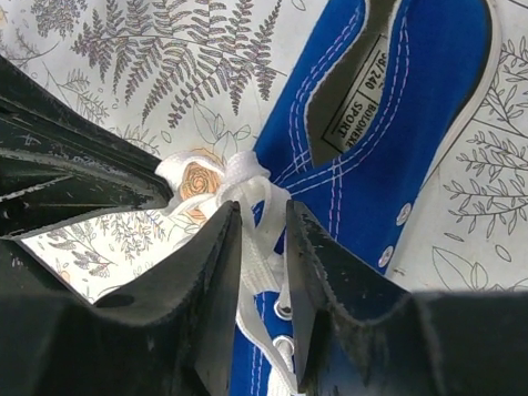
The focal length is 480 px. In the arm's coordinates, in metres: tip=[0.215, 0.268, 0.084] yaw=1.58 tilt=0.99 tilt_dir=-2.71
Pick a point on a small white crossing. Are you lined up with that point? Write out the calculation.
Small white crossing: pixel (240, 179)
Going straight down, the gripper lands at: (269, 210)
Gap right in the picture: about -0.011 m
Gap up in the picture: about 0.009 m
Picture right, in the arm's axes = (cos(yaw), sin(yaw)) = (cos(1.58), sin(1.58)) = (-0.009, 1.000)
Picture up, in the arm's axes = (-sin(yaw), cos(yaw)) = (-1.000, -0.009)
Move = gap right * picture right + gap up * picture up = -0.011 * (-0.009, 1.000) + 0.009 * (-1.000, -0.009) = (-0.009, -0.011) m
New position = tip + move = (0.215, 0.268) + (-0.009, -0.011) = (0.206, 0.257) m
Length of the move = sqrt((-0.009)^2 + (-0.011)^2) = 0.014 m
Lined up (within 0.02 m)? 0.014 < 0.02, so yes
